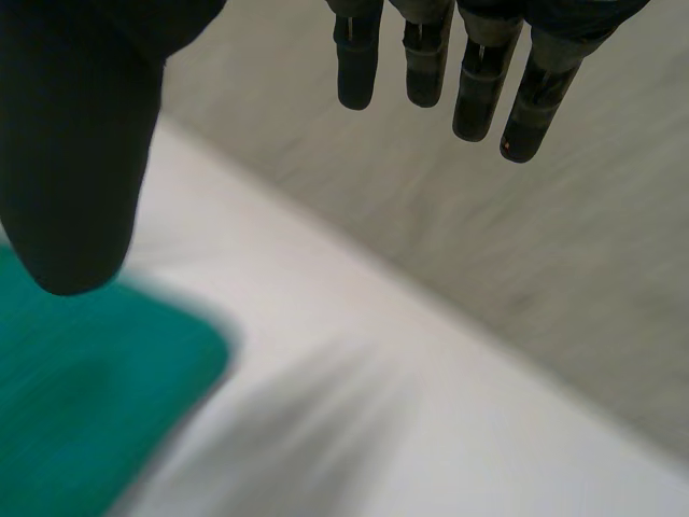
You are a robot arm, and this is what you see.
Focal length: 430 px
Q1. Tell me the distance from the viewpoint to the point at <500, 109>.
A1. approx. 54.3 cm

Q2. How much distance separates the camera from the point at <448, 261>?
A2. approx. 60.9 cm

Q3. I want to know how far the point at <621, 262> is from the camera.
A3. approx. 50.7 cm

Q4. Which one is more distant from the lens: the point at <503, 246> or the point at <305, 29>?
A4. the point at <305, 29>

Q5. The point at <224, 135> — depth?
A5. approx. 76.8 cm

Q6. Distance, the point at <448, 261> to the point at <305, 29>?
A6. approx. 42.0 cm

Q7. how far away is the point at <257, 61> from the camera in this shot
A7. approx. 71.0 cm

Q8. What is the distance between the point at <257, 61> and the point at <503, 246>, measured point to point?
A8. approx. 49.6 cm

